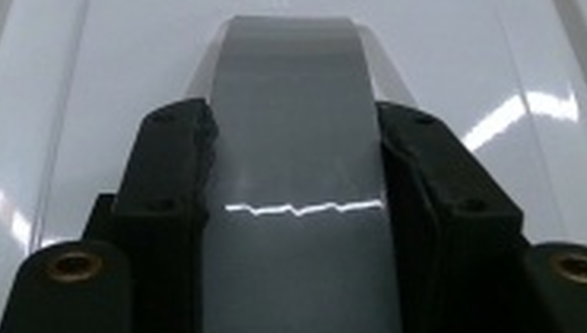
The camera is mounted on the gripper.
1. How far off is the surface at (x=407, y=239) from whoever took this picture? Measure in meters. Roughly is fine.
0.09 m
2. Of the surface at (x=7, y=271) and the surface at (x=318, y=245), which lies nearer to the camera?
The surface at (x=318, y=245)
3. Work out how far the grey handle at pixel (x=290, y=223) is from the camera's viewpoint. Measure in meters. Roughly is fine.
0.09 m
